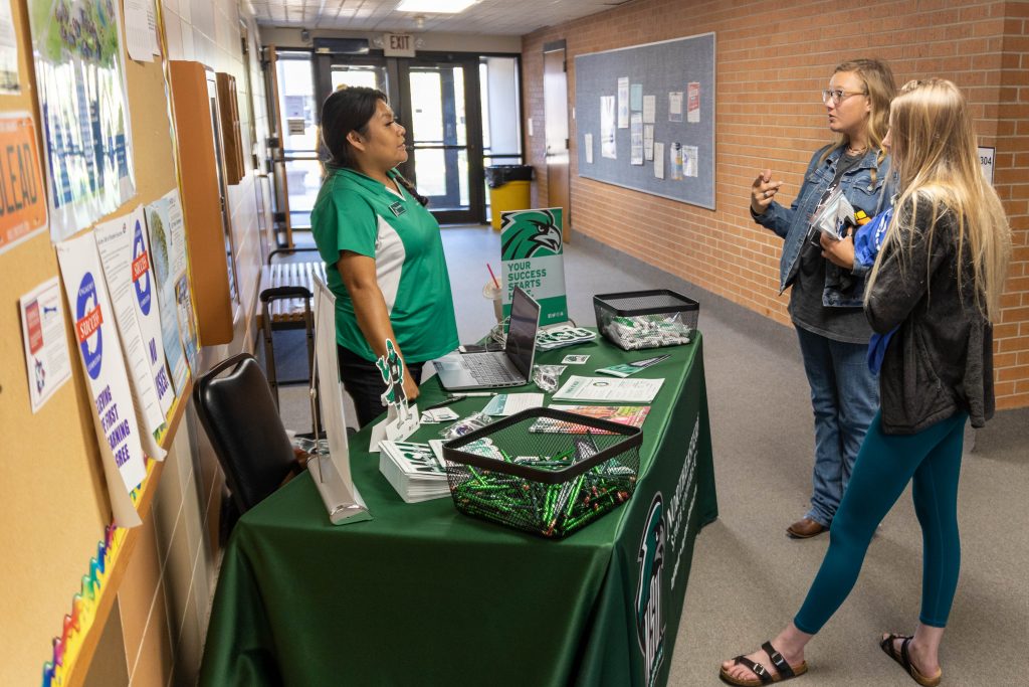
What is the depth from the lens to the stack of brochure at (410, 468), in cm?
187.7
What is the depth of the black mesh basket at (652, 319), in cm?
290.2
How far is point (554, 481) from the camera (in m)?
1.722
